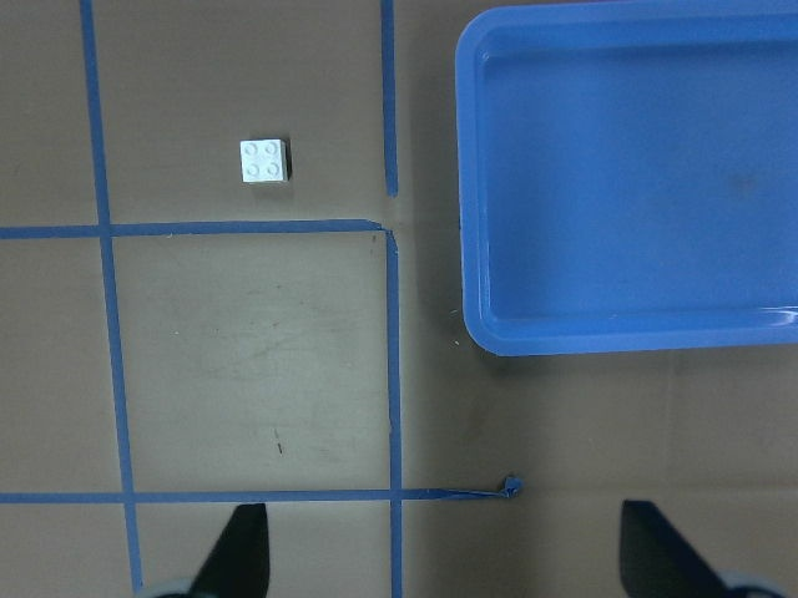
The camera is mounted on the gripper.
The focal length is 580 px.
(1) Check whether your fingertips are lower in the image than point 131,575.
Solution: No.
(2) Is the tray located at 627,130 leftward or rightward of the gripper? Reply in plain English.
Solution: Confirmed: right.
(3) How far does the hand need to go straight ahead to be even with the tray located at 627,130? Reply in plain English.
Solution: About 32.9 centimetres.
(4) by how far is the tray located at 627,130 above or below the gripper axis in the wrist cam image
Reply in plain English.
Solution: It's 16.0 centimetres up.
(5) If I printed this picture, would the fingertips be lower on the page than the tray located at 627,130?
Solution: Yes.
